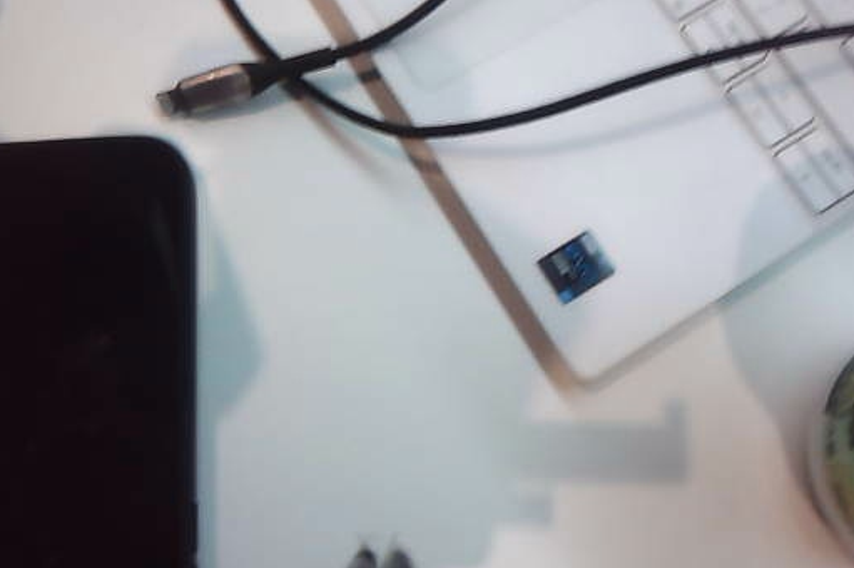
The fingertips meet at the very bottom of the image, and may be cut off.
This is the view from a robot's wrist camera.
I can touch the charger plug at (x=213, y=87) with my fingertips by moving 6.0 centimeters to the left, 1.2 centimeters up and 14.4 centimeters forward.
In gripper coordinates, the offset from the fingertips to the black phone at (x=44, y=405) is 9.2 centimeters to the left, 4.7 centimeters down and 7.8 centimeters forward.
